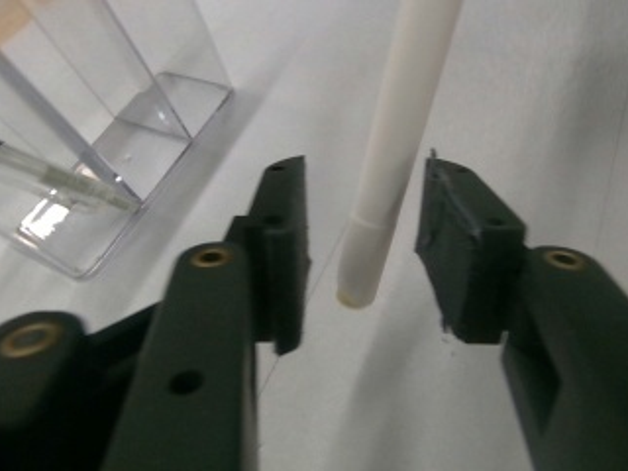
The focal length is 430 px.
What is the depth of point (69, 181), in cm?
16.4
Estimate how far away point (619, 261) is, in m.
0.15
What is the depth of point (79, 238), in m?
0.18
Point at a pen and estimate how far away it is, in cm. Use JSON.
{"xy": [393, 148], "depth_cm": 10.0}
